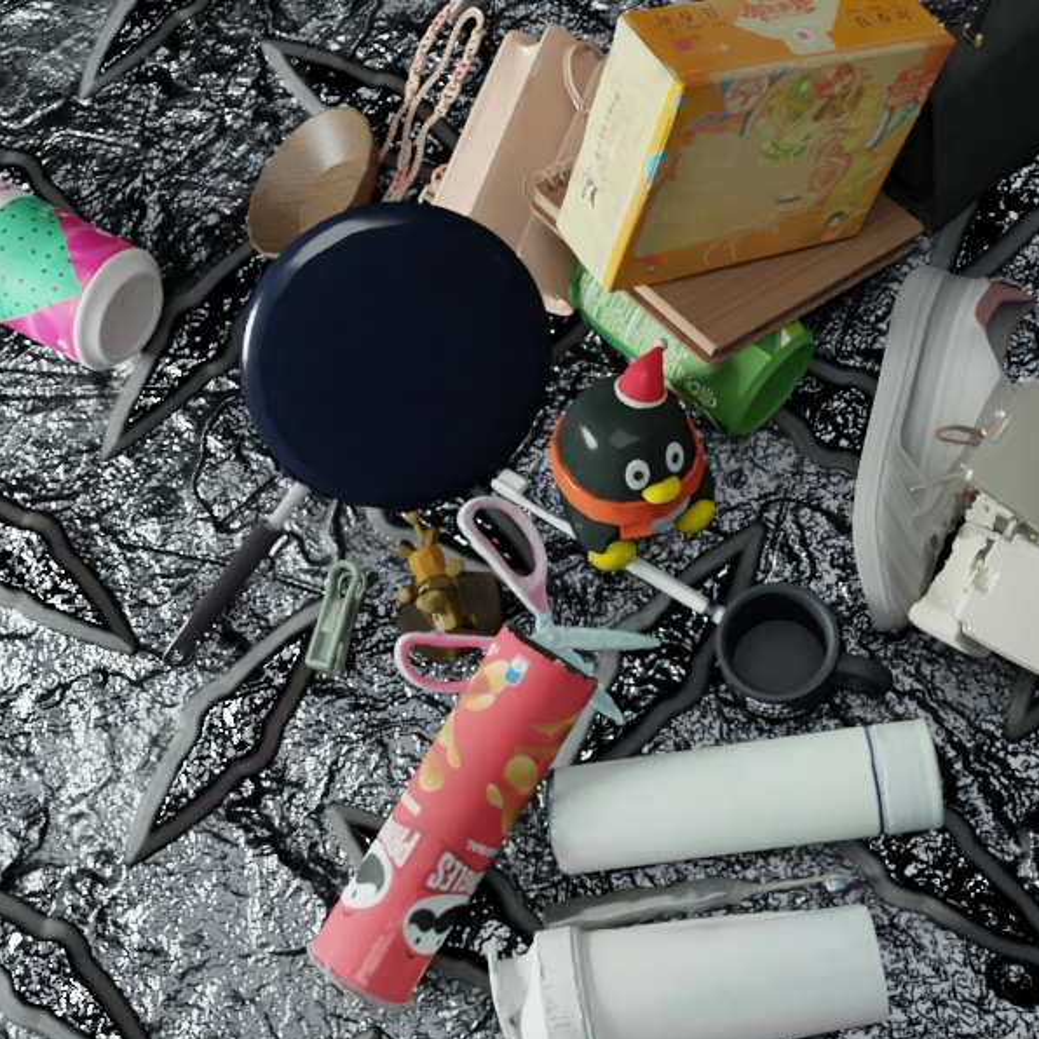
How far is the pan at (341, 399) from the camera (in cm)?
102.5
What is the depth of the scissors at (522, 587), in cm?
99.4
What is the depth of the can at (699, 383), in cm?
101.6
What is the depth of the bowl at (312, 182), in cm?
109.5
